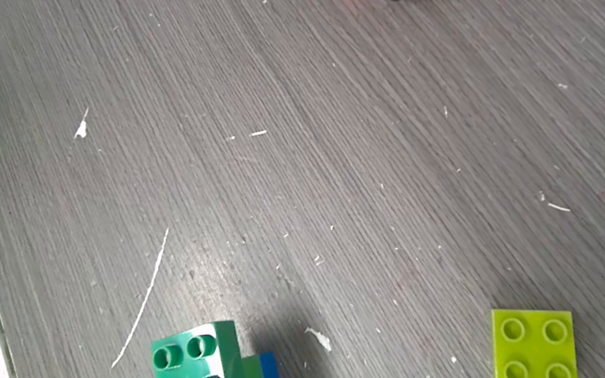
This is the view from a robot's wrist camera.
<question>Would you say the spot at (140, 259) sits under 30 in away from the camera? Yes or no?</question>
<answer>Yes.</answer>
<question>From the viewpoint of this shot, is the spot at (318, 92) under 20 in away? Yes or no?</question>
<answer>Yes.</answer>
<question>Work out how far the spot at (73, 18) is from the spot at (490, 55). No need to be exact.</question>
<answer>12 in.</answer>
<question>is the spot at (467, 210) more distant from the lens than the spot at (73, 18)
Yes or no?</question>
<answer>No.</answer>
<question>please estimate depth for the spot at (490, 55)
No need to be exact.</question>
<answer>10 in.</answer>
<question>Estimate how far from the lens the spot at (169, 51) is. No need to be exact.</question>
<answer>13 in.</answer>
